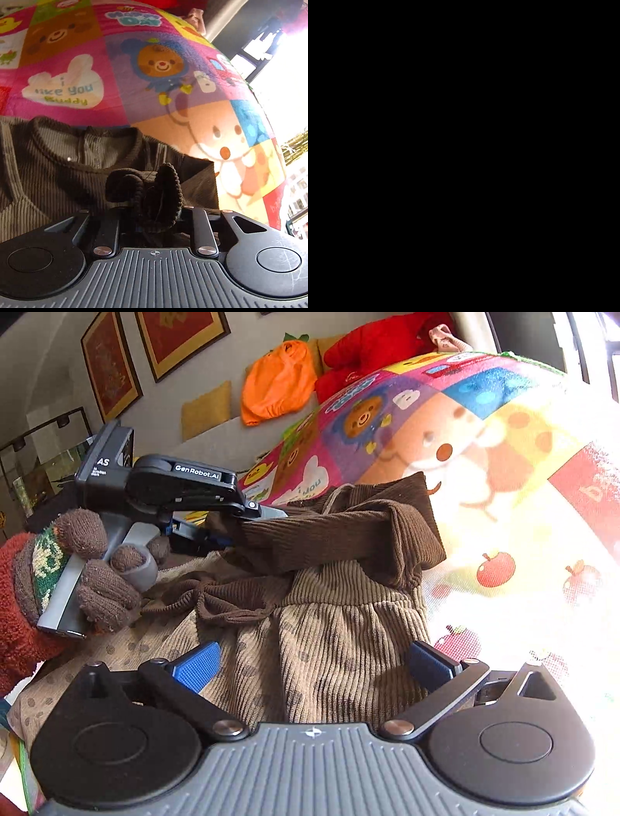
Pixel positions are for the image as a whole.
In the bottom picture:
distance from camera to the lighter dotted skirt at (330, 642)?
166 mm
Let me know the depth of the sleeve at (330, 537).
194 mm
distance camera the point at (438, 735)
52 mm
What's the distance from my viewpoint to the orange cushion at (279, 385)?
1001 mm
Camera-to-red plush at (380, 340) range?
650 mm
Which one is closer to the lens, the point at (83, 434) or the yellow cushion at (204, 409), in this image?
the yellow cushion at (204, 409)
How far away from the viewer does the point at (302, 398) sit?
972 mm
